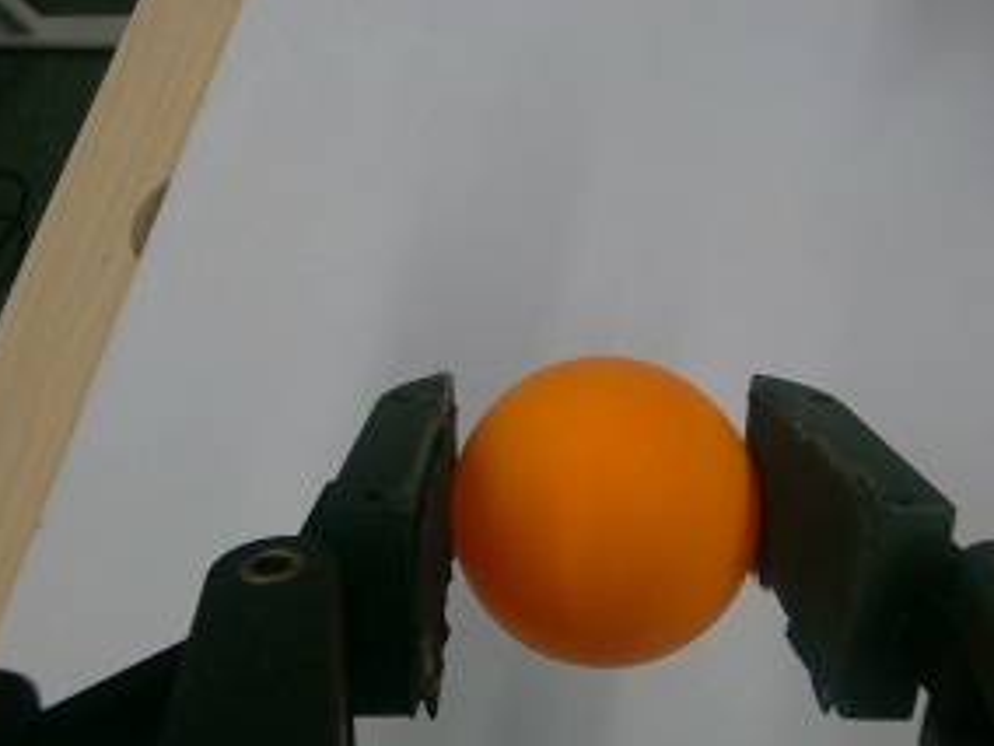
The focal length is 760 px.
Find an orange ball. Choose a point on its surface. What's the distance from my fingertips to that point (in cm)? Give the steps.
Where the fingertips would meet: at (600, 439), depth ≈ 11.4 cm
Orange ball: at (603, 485), depth ≈ 7.9 cm
Ahead = object depth − fingertip depth = 7.9 − 11.4 = -3.5 cm
Right of the fingertips ≈ -0.3 cm
Down from the fingertips ≈ 0.2 cm
Distance = √(ahead² + right² + down²) = √((-3.5)² + (-0.3)² + 0.2²) = 3.5 cm
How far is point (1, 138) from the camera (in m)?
1.493
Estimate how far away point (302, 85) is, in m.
0.362
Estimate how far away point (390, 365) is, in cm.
29.7
